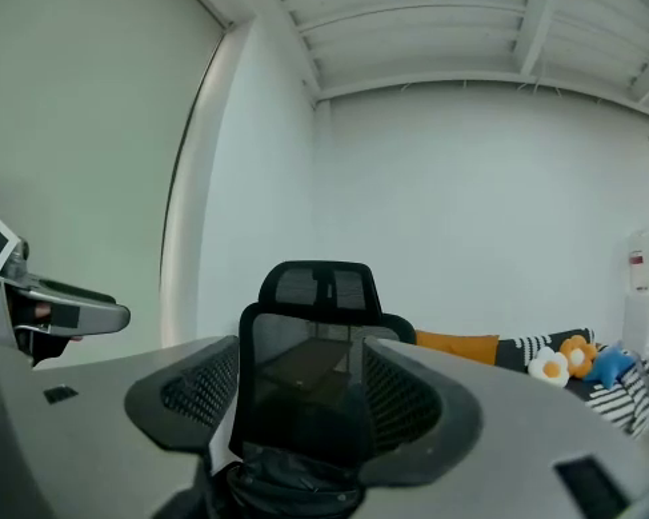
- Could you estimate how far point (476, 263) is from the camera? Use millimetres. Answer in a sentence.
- Relative to the camera, point (476, 263) sits at a depth of 1297 mm.
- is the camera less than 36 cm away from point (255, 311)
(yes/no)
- no
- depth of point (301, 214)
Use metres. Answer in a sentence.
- The camera sees point (301, 214) at a depth of 1.365 m.
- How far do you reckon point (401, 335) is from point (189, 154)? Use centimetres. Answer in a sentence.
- In the real scene, point (401, 335) and point (189, 154) are separated by 97.5 cm, point to point.
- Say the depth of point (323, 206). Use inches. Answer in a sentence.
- From where the picture was taken, point (323, 206) is about 64.2 in away.
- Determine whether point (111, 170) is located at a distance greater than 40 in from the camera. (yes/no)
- no
